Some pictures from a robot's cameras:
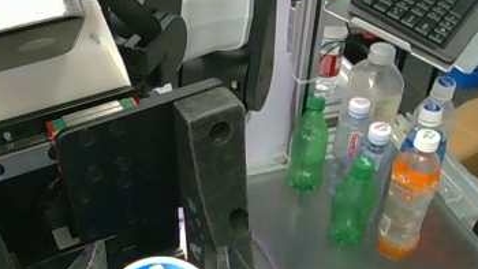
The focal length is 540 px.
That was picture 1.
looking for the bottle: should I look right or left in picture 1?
Right.
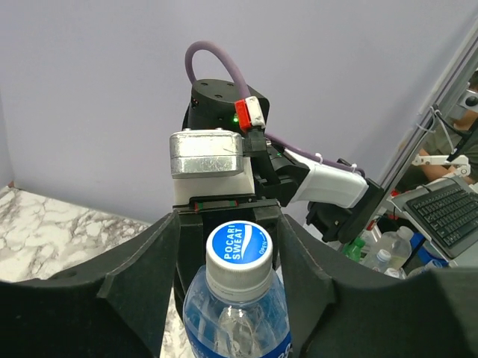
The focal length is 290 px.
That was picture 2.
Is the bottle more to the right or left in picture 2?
Right.
